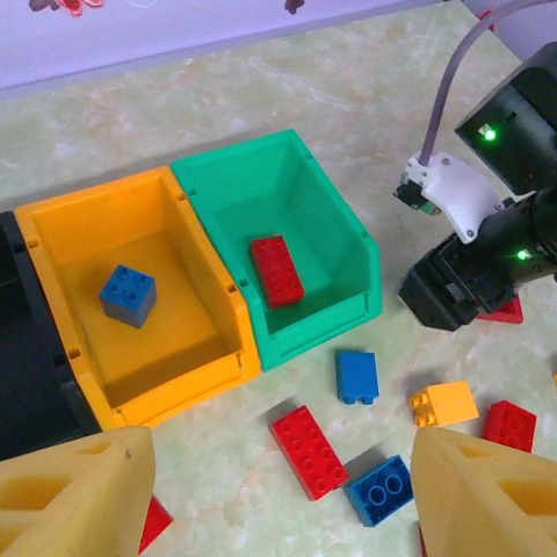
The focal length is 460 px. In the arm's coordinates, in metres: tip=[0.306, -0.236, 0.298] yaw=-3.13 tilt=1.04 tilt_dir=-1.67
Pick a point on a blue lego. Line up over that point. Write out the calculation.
Blue lego: at (128, 294)
Going straight down, the gripper lands at: (212, 502)
Error right in the image ≈ -0.080 m
Error up in the image ≈ 0.141 m
Image right, in the arm's axes = (cos(yaw), sin(yaw)) = (cos(-3.13), sin(-3.13)) = (-1.000, -0.012)
Image up, in the arm's axes = (-sin(yaw), cos(yaw)) = (0.012, -1.000)
Move = error right × image right + error up × image up = -0.080 × (-1.000, -0.012) + 0.141 × (0.012, -1.000) = (0.082, -0.140) m
Target = tip + move = (0.306, -0.236) + (0.082, -0.140) = (0.388, -0.376) m
Distance to move = √(0.082² + (-0.140)²) = 0.162 m
Lined up before moving (within 0.02 m)? 0.162 ≥ 0.02, so no
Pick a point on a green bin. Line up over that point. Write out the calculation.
Green bin: at (341, 306)
Going straight down, the gripper lands at: (212, 502)
Error right in the image ≈ 0.092 m
Error up in the image ≈ 0.148 m
Image right, in the arm's axes = (cos(yaw), sin(yaw)) = (cos(-3.13), sin(-3.13)) = (-1.000, -0.012)
Image up, in the arm's axes = (-sin(yaw), cos(yaw)) = (0.012, -1.000)
Move = error right × image right + error up × image up = 0.092 × (-1.000, -0.012) + 0.148 × (0.012, -1.000) = (-0.090, -0.149) m
Target = tip + move = (0.306, -0.236) + (-0.090, -0.149) = (0.216, -0.385) m
Distance to move = √((-0.090)² + (-0.149)²) = 0.174 m
Lined up before moving (within 0.02 m)? 0.174 ≥ 0.02, so no
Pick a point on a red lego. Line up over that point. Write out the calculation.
Red lego: at (275, 270)
Going straight down, the gripper lands at: (212, 502)
Error right in the image ≈ 0.038 m
Error up in the image ≈ 0.187 m
Image right, in the arm's axes = (cos(yaw), sin(yaw)) = (cos(-3.13), sin(-3.13)) = (-1.000, -0.012)
Image up, in the arm's axes = (-sin(yaw), cos(yaw)) = (0.012, -1.000)
Move = error right × image right + error up × image up = 0.038 × (-1.000, -0.012) + 0.187 × (0.012, -1.000) = (-0.036, -0.187) m
Target = tip + move = (0.306, -0.236) + (-0.036, -0.187) = (0.270, -0.423) m
Distance to move = √((-0.036)² + (-0.187)²) = 0.190 m
Lined up before moving (within 0.02 m)? 0.190 ≥ 0.02, so no
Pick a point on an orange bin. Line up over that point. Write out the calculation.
Orange bin: at (167, 389)
Going straight down, the gripper lands at: (212, 502)
Error right in the image ≈ -0.040 m
Error up in the image ≈ 0.069 m
Image right, in the arm's axes = (cos(yaw), sin(yaw)) = (cos(-3.13), sin(-3.13)) = (-1.000, -0.012)
Image up, in the arm's axes = (-sin(yaw), cos(yaw)) = (0.012, -1.000)
Move = error right × image right + error up × image up = -0.040 × (-1.000, -0.012) + 0.069 × (0.012, -1.000) = (0.041, -0.069) m
Target = tip + move = (0.306, -0.236) + (0.041, -0.069) = (0.347, -0.305) m
Distance to move = √(0.041² + (-0.069)²) = 0.080 m
Lined up before moving (within 0.02 m)? 0.080 ≥ 0.02, so no
